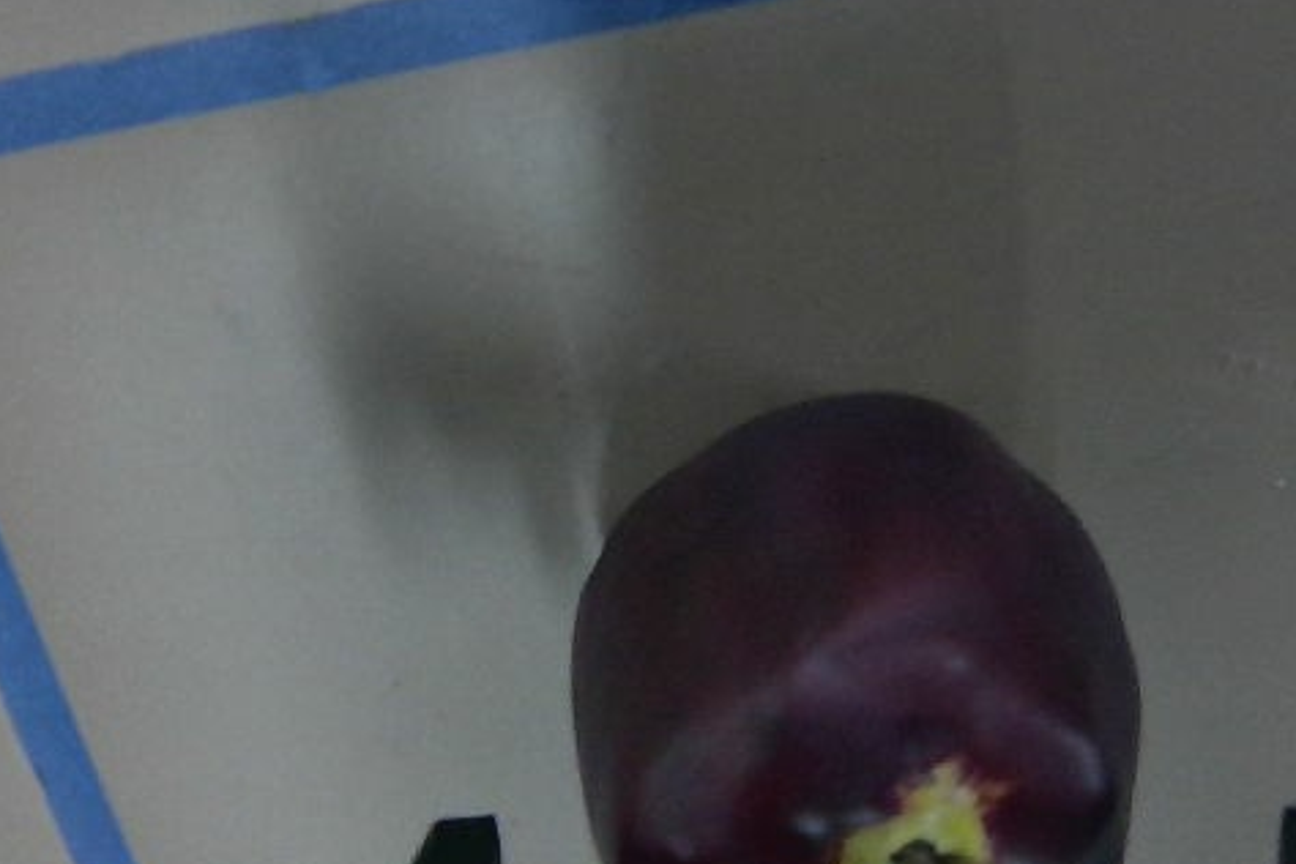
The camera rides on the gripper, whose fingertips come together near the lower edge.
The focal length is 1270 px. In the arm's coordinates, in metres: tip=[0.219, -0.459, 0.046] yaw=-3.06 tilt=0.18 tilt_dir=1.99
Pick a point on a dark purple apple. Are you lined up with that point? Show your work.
Dark purple apple: at (859, 682)
Where the gripper would land: (882, 839)
Error right in the image ≈ -0.005 m
Error up in the image ≈ 0.035 m
Image right, in the arm's axes = (cos(yaw), sin(yaw)) = (cos(-3.06), sin(-3.06)) = (-0.997, -0.082)
Image up, in the arm's axes = (-sin(yaw), cos(yaw)) = (0.082, -0.997)
Move = error right × image right + error up × image up = -0.005 × (-0.997, -0.082) + 0.035 × (0.082, -0.997) = (0.008, -0.034) m
New position = tip + move = (0.219, -0.459) + (0.008, -0.034) = (0.227, -0.493) m
Length of the move = √(0.008² + (-0.034)²) = 0.035 m
Lined up (within 0.02 m)? 0.035 ≥ 0.02, so no
